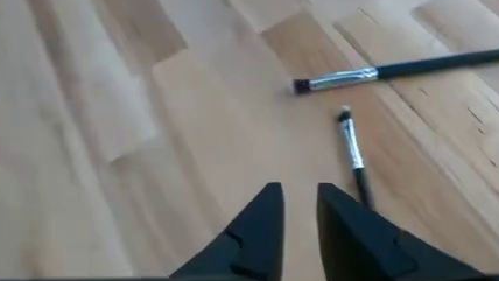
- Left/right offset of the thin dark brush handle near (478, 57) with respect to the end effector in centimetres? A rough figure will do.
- Right: 11 cm.
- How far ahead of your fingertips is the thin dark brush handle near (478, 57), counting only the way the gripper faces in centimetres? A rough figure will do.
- About 13 cm.
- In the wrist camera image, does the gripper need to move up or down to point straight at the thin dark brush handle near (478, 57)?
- Up.
